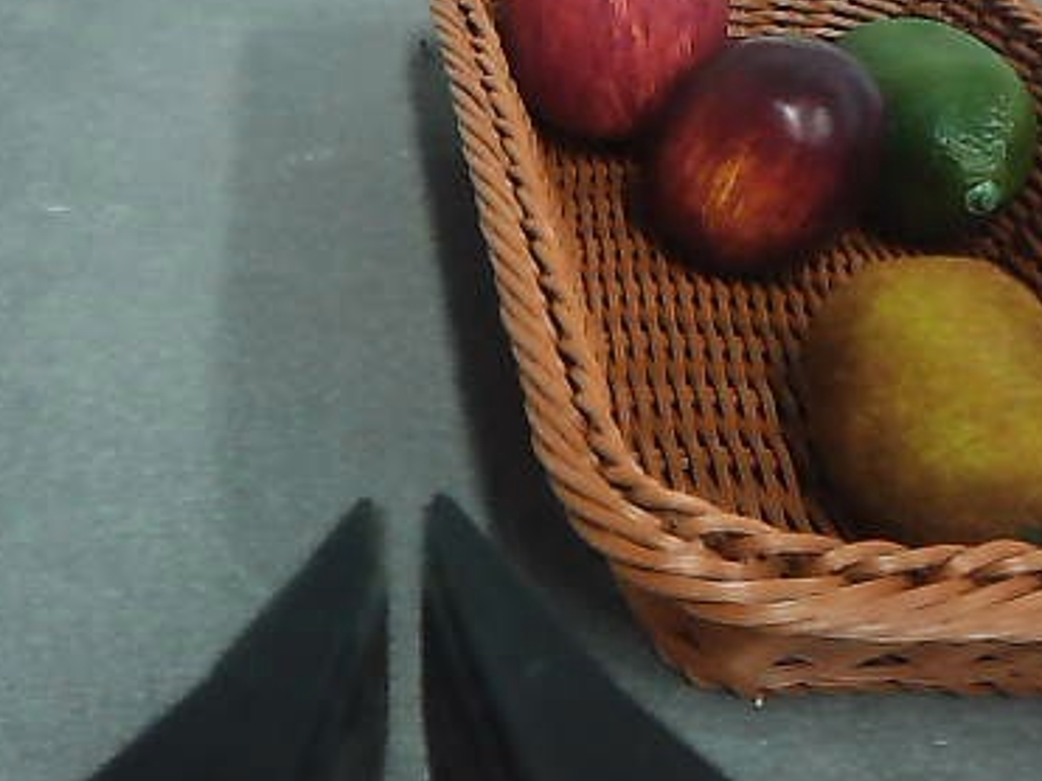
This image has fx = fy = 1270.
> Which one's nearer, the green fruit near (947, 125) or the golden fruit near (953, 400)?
I'd say the golden fruit.
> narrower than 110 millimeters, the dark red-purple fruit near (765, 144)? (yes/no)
Yes.
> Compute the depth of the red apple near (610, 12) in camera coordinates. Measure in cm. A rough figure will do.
That's 36 centimeters.
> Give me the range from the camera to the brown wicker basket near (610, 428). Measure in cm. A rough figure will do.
22 centimeters from the camera.
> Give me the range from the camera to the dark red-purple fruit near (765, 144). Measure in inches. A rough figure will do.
I'd estimate 13 inches.
